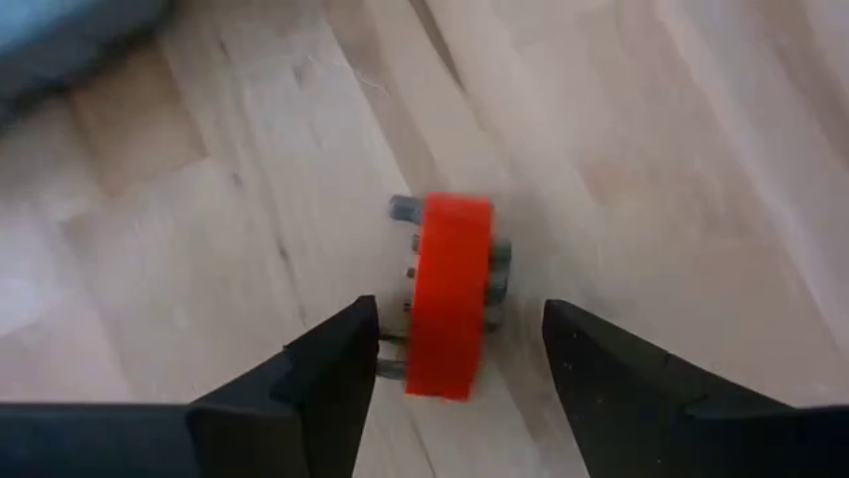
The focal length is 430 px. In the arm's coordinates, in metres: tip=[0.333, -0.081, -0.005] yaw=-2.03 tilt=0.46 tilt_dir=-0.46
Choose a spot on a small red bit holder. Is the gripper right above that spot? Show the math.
Small red bit holder: at (449, 295)
Where the gripper would land: (467, 318)
Offset right in the picture ≈ -0.005 m
Offset up in the picture ≈ 0.006 m
Picture right, in the arm's axes = (cos(yaw), sin(yaw)) = (cos(-2.03), sin(-2.03)) = (-0.443, -0.896)
Picture up, in the arm's axes = (-sin(yaw), cos(yaw)) = (0.896, -0.443)
Move = offset right * picture right + offset up * picture up = -0.005 * (-0.443, -0.896) + 0.006 * (0.896, -0.443) = (0.008, 0.002) m
Target = tip + move = (0.333, -0.081) + (0.008, 0.002) = (0.341, -0.079) m
Distance to move = sqrt(0.008^2 + 0.002^2) = 0.008 m
Lined up (within 0.02 m)? 0.008 < 0.02, so yes
